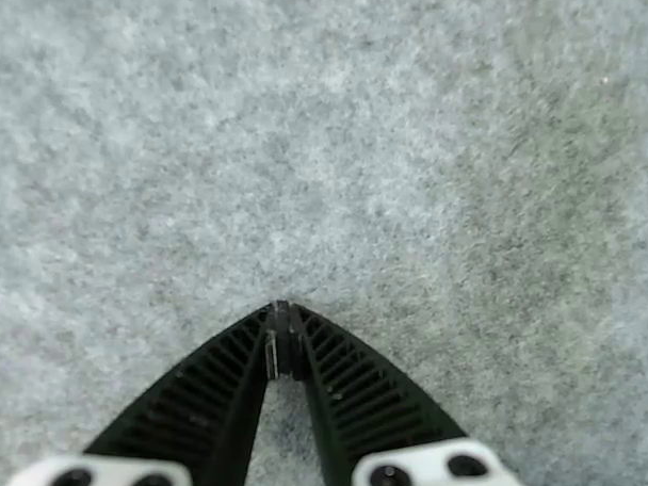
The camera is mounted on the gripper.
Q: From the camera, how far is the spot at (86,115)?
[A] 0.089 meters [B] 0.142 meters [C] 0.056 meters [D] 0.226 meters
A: [B]
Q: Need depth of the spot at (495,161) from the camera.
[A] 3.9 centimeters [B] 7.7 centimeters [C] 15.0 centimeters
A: [C]
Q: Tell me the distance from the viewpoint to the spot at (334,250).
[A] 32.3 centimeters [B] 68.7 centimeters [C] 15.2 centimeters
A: [C]
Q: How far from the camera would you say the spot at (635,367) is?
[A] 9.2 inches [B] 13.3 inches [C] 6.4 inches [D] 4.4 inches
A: [C]
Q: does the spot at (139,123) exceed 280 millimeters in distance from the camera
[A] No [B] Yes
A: [A]
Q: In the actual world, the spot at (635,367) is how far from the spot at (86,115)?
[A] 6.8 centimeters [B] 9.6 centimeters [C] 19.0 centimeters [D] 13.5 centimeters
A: [C]
